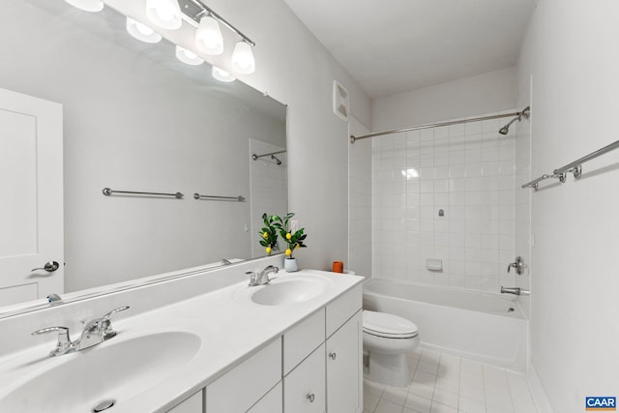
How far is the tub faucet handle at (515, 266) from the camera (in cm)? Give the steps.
Endpoints: (507, 266), (525, 266)
True size: about 15.5 cm
Size in the image = 525 - 507 = 18 px
Focal length: about 270 px
Depth = focal length * true size / size in the image = 270 * 15.5 / 18 = 232.5 cm
